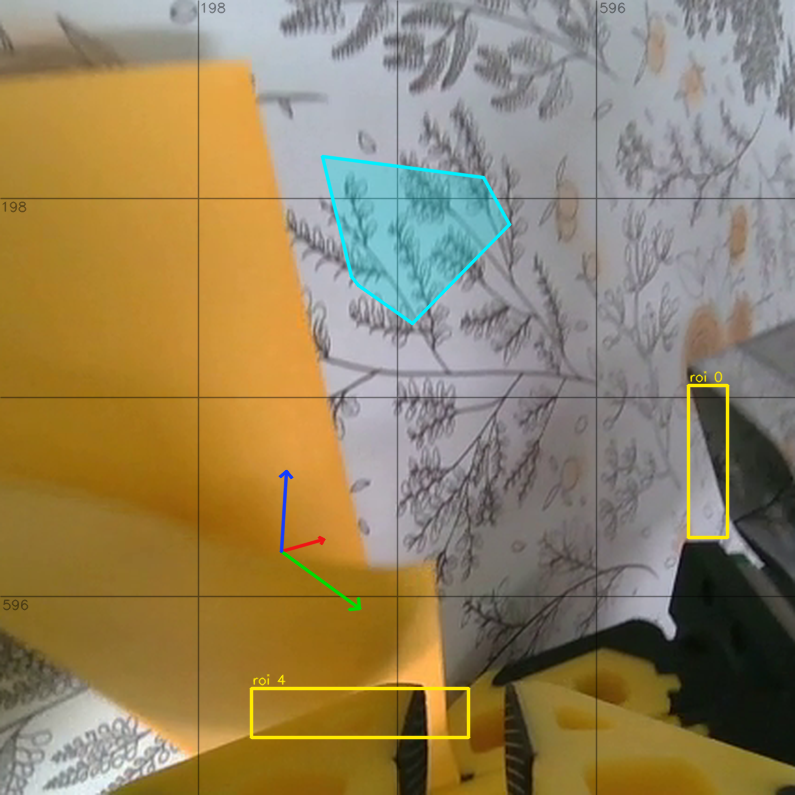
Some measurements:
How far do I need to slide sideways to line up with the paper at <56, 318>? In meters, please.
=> 0.049 m left
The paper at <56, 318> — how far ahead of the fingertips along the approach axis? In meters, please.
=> ~0.015 m
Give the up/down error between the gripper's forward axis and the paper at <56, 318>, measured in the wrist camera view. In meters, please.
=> 0.048 m up
